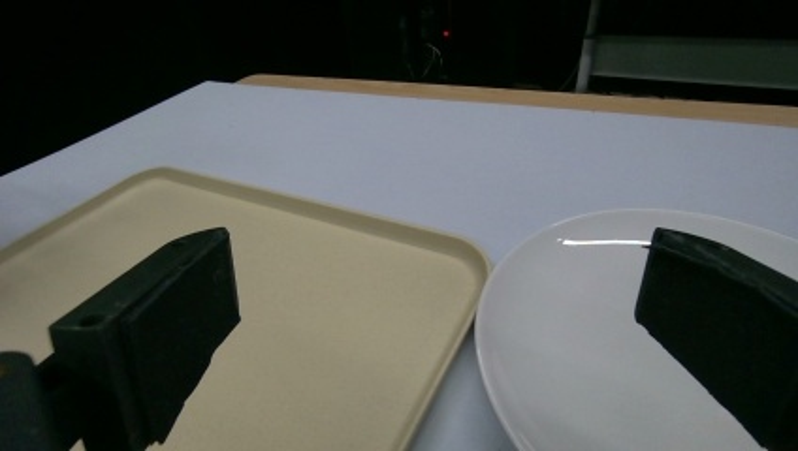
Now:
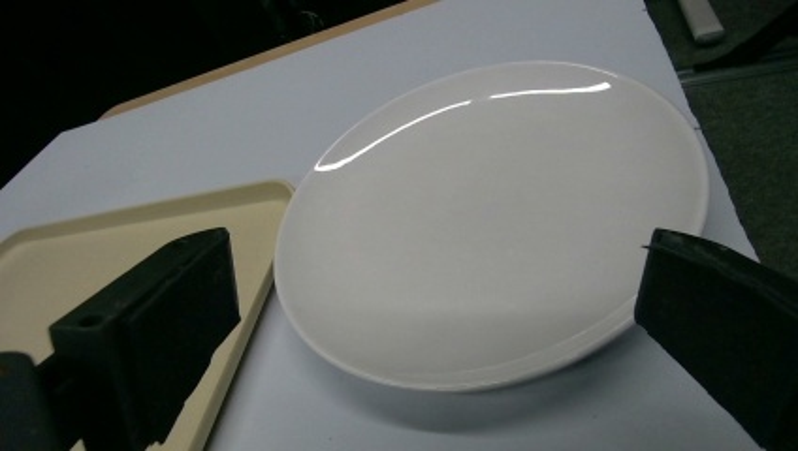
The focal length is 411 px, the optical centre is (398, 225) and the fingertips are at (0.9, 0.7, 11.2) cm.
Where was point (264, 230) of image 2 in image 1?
[438, 281]
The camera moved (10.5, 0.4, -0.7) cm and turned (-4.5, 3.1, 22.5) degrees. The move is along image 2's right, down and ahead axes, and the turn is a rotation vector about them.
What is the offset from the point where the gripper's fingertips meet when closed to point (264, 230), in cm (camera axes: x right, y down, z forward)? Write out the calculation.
Match in image 1: (438, 281)
Lens distortion: small
Without the rotation = (438, 281) rotated by (4.5, -3.1, -22.5) degrees = (428, 234)
Shift in x = 428 − 264 = 164 px
Pixels from centre = 428 − 398 = 30 px
Depth = (focal length × move right − pixels from centre × move ahead) ÷ shift = (411 × 10.5 − 30 × (-0.7)) ÷ 164 = (4315.5 − (-21)) ÷ 164 = 4336.5 ÷ 164 = 26.4 cm
Right of the camera = (x − centre x) × depth ÷ focal length = (264 − 398) × 26.4 ÷ 411 = -8.6 cm
Down from the camera = (y − centre y) × depth ÷ focal length = (230 − 225) × 26.4 ÷ 411 = 0.3 cm
From the fingertips = (right, down, depth) − fingertips = (-8.6, 0.3, 26.4) − (0.9, 0.7, 11.2) = (-9.5, -0.4, 15.2) cm
Between the fingers? no
